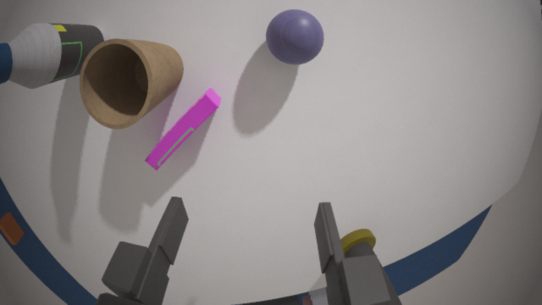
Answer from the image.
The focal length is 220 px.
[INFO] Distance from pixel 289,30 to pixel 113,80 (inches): 7
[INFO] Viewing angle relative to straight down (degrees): 28
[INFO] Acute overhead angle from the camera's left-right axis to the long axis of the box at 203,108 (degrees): 40
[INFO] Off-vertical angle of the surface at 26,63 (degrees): 27
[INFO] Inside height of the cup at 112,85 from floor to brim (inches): 4
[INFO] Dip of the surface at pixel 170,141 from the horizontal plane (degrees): 0
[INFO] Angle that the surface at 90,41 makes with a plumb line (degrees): 0
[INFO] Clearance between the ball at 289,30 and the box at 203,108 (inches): 3
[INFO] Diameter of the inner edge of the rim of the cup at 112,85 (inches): 2
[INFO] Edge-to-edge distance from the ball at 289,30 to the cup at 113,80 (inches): 3
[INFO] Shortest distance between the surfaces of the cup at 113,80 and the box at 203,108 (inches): 1
